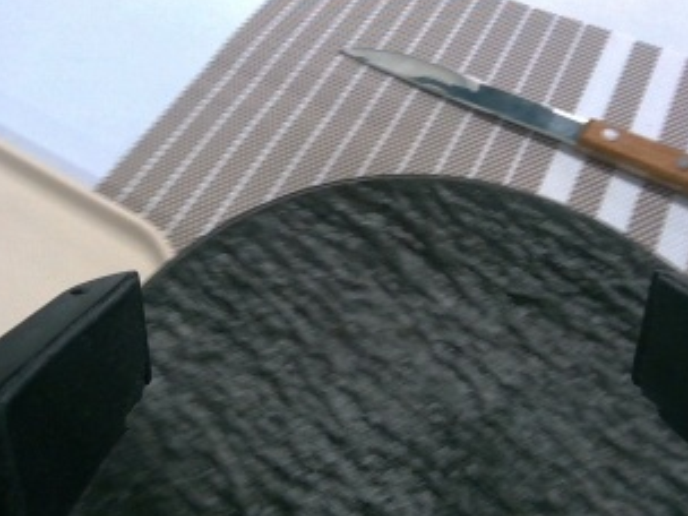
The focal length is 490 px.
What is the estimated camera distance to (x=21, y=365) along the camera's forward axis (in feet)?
0.198

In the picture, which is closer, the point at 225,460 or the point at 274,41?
the point at 225,460

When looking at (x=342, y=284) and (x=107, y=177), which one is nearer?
(x=342, y=284)

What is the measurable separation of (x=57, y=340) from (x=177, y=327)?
0.262 feet

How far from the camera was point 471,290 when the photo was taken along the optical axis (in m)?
0.153

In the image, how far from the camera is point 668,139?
194mm

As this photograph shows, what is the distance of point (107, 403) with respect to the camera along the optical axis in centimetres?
7.8

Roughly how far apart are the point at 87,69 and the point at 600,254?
8.86 inches

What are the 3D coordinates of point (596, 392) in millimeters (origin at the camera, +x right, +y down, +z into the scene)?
(72, 38, 140)

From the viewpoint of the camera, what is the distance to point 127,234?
176 mm

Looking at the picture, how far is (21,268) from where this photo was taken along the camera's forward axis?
177mm

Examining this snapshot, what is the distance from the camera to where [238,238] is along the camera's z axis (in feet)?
0.510

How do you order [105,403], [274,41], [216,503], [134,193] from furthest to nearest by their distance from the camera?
[274,41]
[134,193]
[216,503]
[105,403]

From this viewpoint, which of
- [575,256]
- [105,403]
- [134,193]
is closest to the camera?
[105,403]

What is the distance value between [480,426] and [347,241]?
0.068 meters

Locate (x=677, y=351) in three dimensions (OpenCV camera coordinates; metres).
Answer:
(0.056, 0.016, 0.082)

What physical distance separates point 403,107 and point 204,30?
0.342 feet

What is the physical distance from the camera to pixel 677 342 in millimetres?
82

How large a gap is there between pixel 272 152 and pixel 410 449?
123 millimetres

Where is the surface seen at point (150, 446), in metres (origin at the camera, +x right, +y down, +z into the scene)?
(-0.053, 0.052, 0.134)

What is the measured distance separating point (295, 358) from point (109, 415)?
7.2 cm

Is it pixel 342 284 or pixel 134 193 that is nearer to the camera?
pixel 342 284

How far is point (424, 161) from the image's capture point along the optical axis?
0.193 meters
